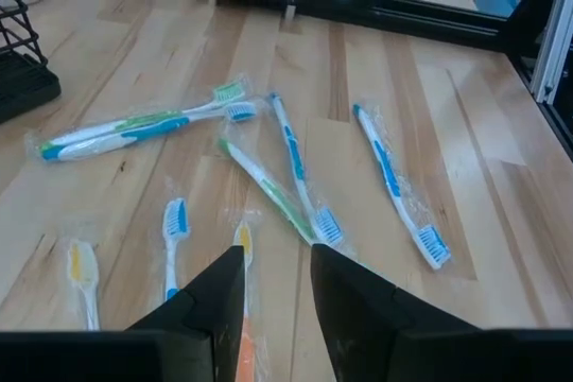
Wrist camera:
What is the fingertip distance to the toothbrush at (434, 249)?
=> 0.184 m, roughly.
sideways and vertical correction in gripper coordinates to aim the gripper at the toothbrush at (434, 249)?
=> It's 0.122 m right and 0.066 m down in the gripper's frame.
